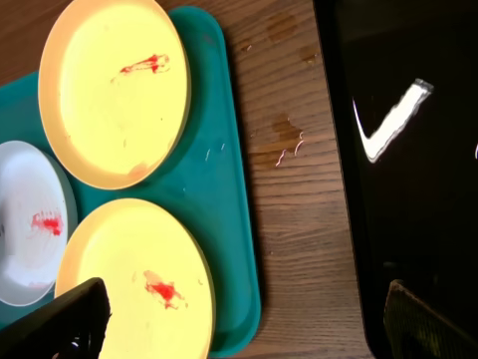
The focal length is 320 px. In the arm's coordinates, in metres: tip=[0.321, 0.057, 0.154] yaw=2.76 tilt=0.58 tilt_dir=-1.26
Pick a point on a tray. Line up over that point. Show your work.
Tray: at (195, 185)
Where the gripper would land: (329, 227)
Offset right in the picture ≈ -0.116 m
Offset up in the picture ≈ 0.030 m
Picture right, in the arm's axes = (cos(yaw), sin(yaw)) = (cos(2.76), sin(2.76)) = (-0.928, 0.372)
Picture up, in the arm's axes = (-sin(yaw), cos(yaw)) = (-0.372, -0.928)
Move = offset right × picture right + offset up × picture up = -0.116 × (-0.928, 0.372) + 0.030 × (-0.372, -0.928) = (0.096, -0.071) m
Goal = tip + move = (0.321, 0.057) + (0.096, -0.071) = (0.417, -0.014) m
Length of the move = √(0.096² + (-0.071)²) = 0.119 m
Lined up already (within 0.02 m)? 0.119 ≥ 0.02, so no
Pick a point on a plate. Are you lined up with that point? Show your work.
Plate: at (131, 247)
Where the gripper would land: (329, 227)
Offset right in the picture ≈ -0.182 m
Offset up in the picture ≈ -0.030 m
Picture right, in the arm's axes = (cos(yaw), sin(yaw)) = (cos(2.76), sin(2.76)) = (-0.928, 0.372)
Picture up, in the arm's axes = (-sin(yaw), cos(yaw)) = (-0.372, -0.928)
Move = offset right × picture right + offset up × picture up = -0.182 × (-0.928, 0.372) + (-0.030) × (-0.372, -0.928) = (0.180, -0.040) m
Goal = tip + move = (0.321, 0.057) + (0.180, -0.040) = (0.501, 0.017) m
Length of the move = √(0.180² + (-0.040)²) = 0.184 m
Lined up (within 0.02 m)? 0.184 ≥ 0.02, so no
